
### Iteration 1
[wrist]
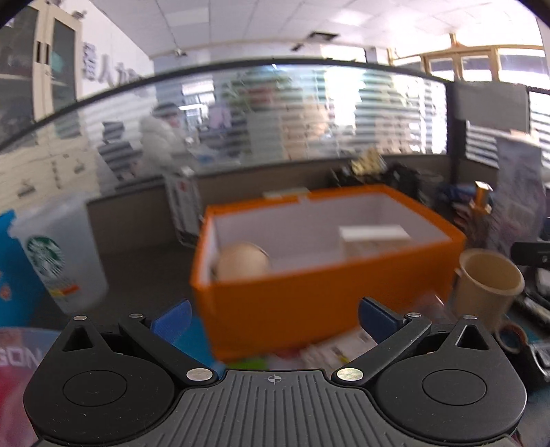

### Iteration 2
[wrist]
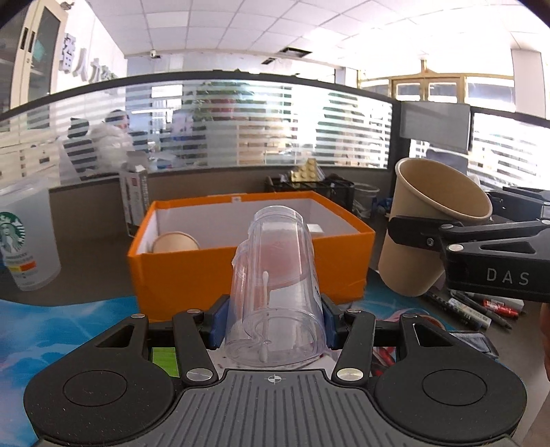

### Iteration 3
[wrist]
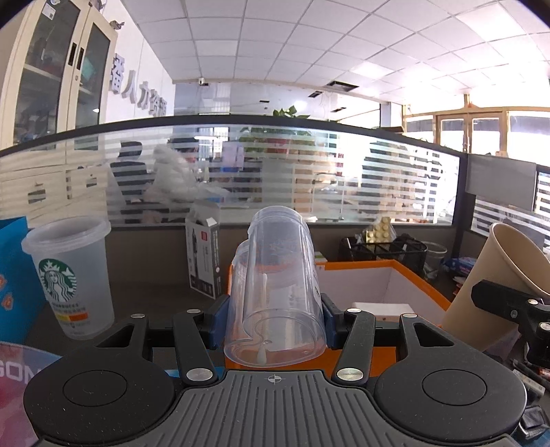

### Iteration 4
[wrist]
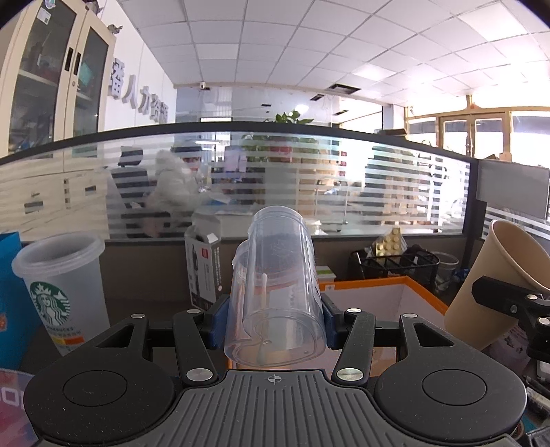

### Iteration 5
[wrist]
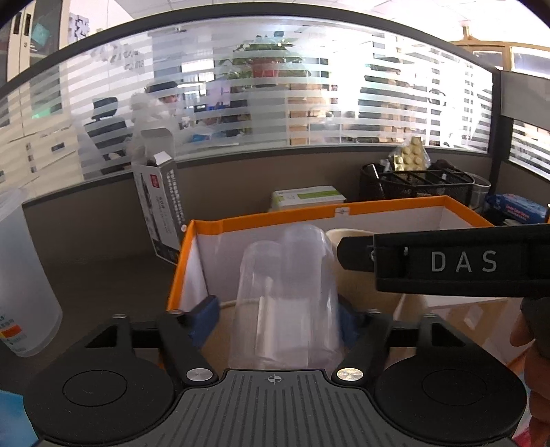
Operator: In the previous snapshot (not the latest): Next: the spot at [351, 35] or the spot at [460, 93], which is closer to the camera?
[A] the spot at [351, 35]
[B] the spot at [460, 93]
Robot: [A]
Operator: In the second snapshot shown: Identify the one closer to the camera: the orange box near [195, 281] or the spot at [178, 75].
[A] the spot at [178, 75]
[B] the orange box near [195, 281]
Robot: [B]
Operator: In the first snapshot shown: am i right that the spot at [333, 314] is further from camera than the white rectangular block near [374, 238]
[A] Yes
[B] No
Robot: [B]
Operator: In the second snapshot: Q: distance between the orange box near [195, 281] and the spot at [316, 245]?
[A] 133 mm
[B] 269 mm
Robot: [A]
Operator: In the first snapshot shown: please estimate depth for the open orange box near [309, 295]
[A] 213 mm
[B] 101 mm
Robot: [A]
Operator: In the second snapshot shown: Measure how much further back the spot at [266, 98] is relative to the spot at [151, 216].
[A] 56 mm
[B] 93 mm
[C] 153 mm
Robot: [C]
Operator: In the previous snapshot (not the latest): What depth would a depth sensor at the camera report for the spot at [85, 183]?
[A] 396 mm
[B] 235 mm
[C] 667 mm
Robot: [A]
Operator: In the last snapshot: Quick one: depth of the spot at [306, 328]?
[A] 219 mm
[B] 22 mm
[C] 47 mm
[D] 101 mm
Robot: [D]
